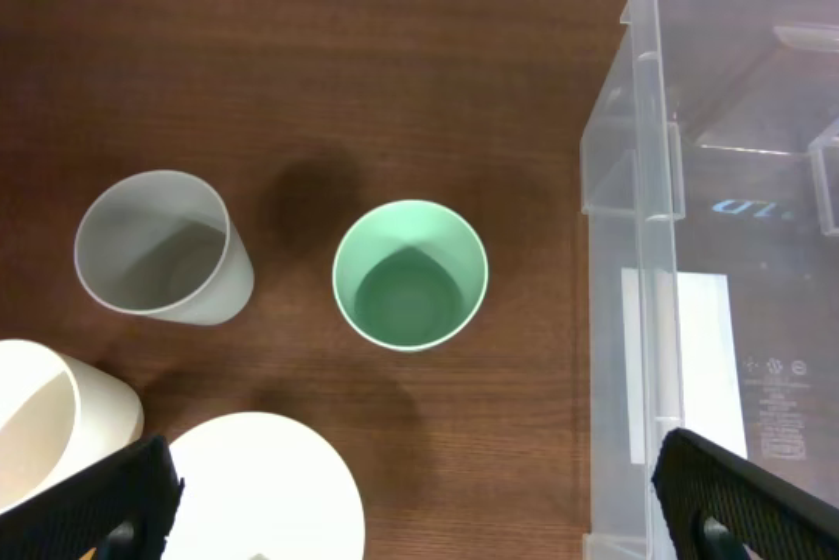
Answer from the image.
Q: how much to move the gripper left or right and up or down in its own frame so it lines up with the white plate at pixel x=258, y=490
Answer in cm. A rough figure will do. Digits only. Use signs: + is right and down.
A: -9, 17
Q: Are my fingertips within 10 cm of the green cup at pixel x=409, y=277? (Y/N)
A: N
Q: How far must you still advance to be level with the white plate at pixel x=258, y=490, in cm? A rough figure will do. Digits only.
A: 14
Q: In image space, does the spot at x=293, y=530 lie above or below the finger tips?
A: below
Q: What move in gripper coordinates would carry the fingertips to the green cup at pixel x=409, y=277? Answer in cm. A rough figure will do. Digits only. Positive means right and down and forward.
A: -1, 7, 23
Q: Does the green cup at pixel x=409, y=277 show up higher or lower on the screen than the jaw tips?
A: higher
